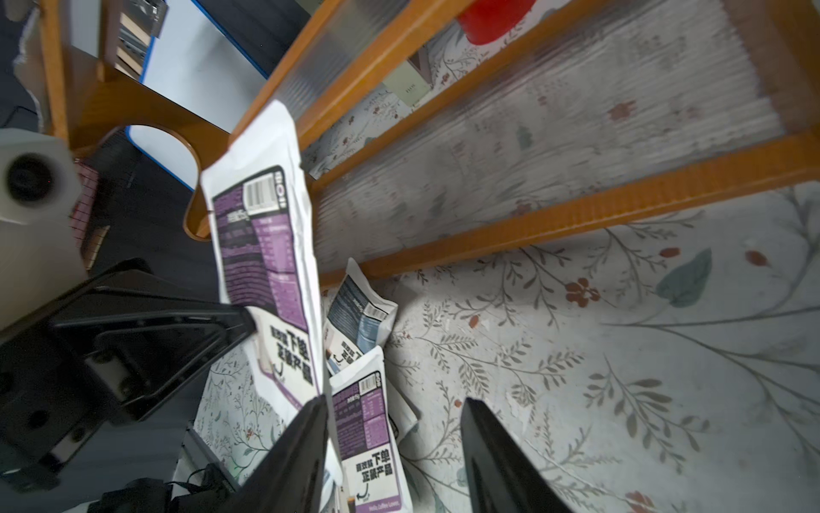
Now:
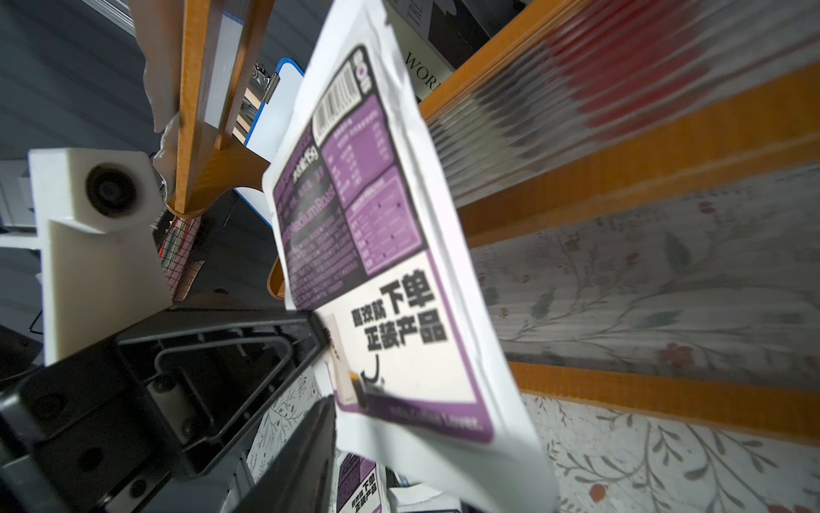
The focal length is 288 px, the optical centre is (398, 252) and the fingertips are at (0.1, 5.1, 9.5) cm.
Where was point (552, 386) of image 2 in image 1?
[441, 253]
